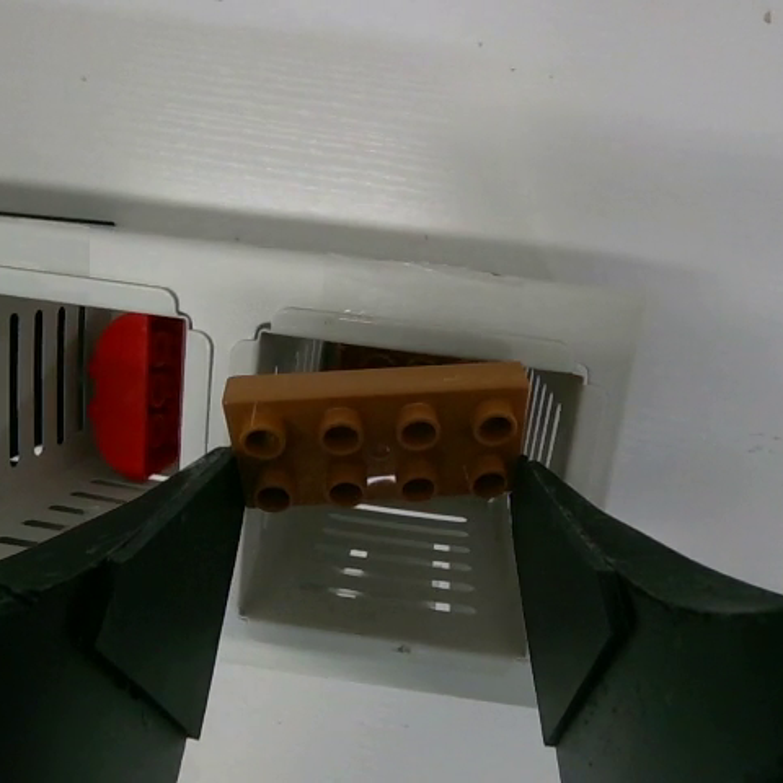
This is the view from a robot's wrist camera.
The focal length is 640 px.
Q1. Would the flat orange-brown plate at pixel column 377, row 429 be too wide to fit between fingers spread 0.01 metres apart?
A1. Yes

Q2. In the frame, is the flat orange-brown plate at pixel column 377, row 429 to the right or to the left of the red brick at pixel column 139, row 392?
A2. Right

Q3. does moving the red brick at pixel column 139, row 392 to the flat orange-brown plate at pixel column 377, row 429 mean bringing it closer to the camera or farther from the camera?
A3. Closer

